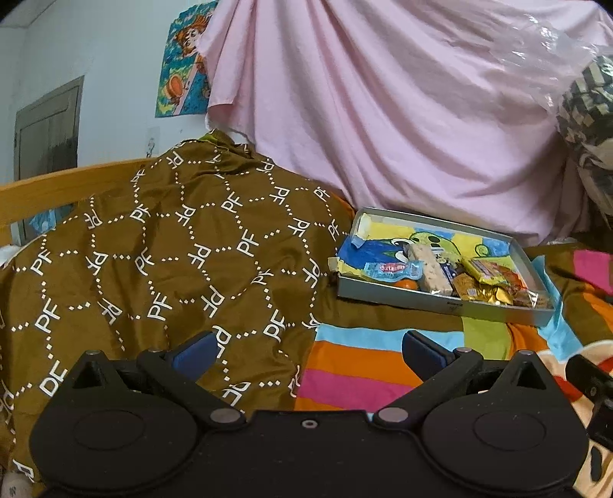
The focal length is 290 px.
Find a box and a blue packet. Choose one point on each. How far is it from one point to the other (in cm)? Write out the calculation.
Box: pixel (352, 287), depth ~ 38.8 cm
Blue packet: pixel (384, 272), depth ~ 40.9 cm
Offset across the image ~ 5.4 cm
Depth offset = 40.9 - 38.8 = 2.1 cm
Straight-line distance = sqrt(offset across the image**2 + depth offset**2) = sqrt(5.4**2 + 2.1**2) = 5.8 cm
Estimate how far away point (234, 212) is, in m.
0.40
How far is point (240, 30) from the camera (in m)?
0.50
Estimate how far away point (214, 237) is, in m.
0.38
